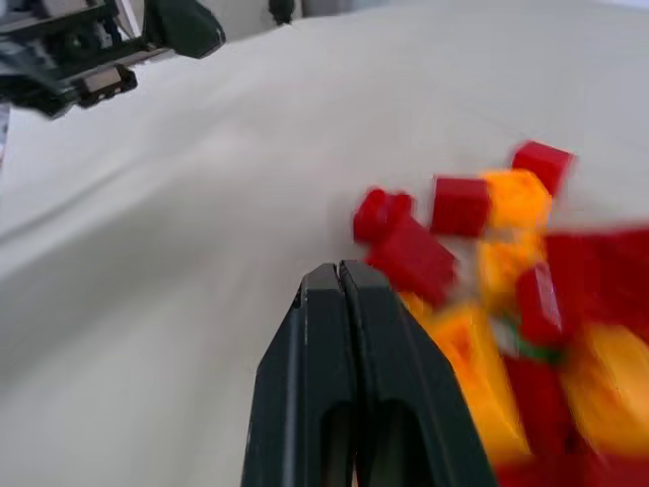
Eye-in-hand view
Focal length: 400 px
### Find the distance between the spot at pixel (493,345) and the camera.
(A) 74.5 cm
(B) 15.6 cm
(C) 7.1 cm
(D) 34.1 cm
B

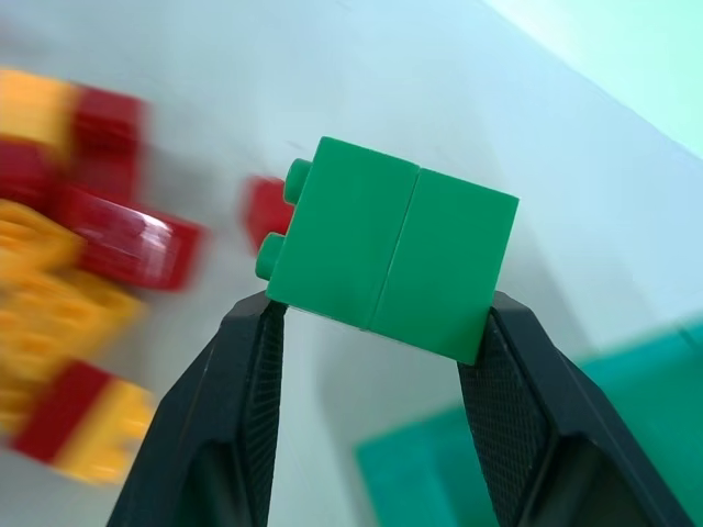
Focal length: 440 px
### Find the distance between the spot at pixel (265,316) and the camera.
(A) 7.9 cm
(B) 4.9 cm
A

